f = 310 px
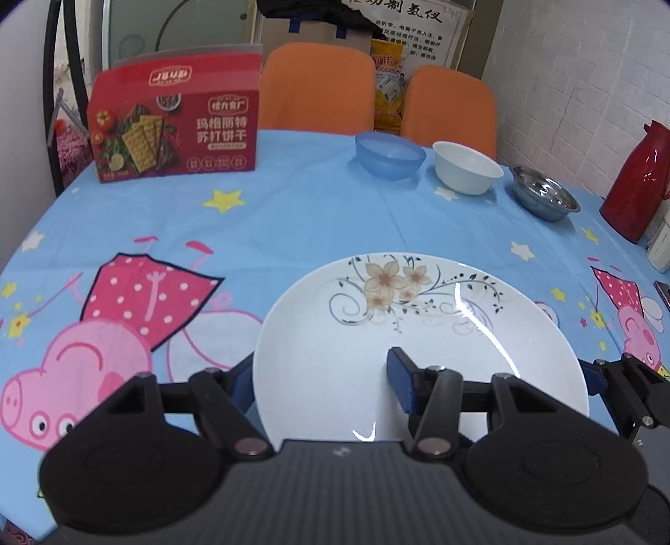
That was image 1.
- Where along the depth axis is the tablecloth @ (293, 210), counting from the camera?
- 12.5 inches
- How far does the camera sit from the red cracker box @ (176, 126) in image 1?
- 11.6 inches
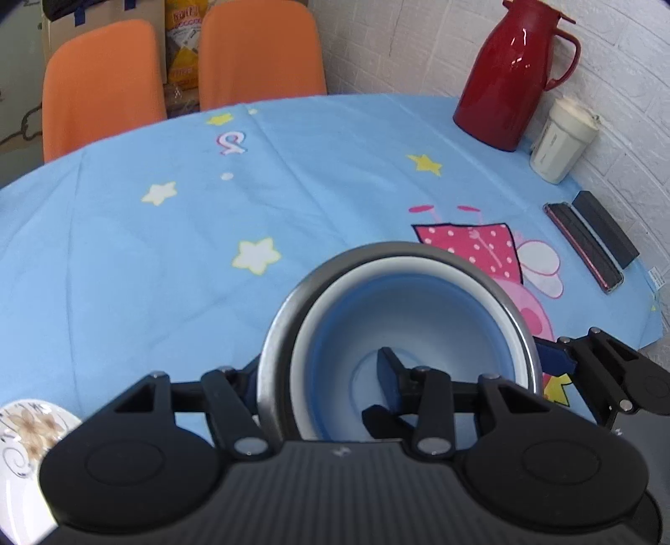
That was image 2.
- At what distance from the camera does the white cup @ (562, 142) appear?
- 14.7 inches
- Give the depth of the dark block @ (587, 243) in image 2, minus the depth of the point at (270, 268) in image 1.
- 3.4 inches
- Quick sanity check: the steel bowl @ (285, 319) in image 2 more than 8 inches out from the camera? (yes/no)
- No
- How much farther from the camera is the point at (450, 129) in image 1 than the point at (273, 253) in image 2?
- 26.3 inches
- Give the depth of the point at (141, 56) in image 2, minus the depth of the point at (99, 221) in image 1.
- 8.7 inches
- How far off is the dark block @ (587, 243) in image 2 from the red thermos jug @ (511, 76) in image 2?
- 11.2 inches
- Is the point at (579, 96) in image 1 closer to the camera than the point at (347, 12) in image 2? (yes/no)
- Yes
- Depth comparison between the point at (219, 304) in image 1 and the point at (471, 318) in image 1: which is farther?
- The point at (219, 304) in image 1
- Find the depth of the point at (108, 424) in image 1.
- 2.2 inches
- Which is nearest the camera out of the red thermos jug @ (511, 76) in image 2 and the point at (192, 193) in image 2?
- The point at (192, 193) in image 2
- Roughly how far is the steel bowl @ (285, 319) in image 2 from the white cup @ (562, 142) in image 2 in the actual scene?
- 19.8 inches
